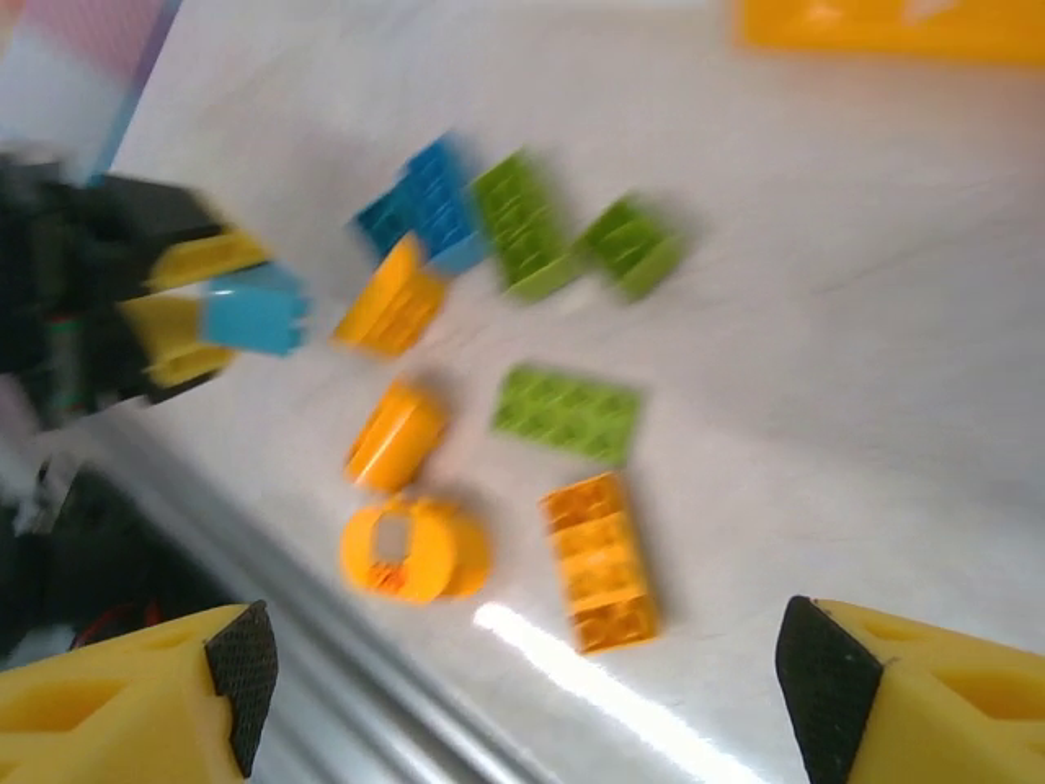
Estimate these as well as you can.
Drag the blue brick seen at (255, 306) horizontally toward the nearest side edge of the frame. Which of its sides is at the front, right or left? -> left
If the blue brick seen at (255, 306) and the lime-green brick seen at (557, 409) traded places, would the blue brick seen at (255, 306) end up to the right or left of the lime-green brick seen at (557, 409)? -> right
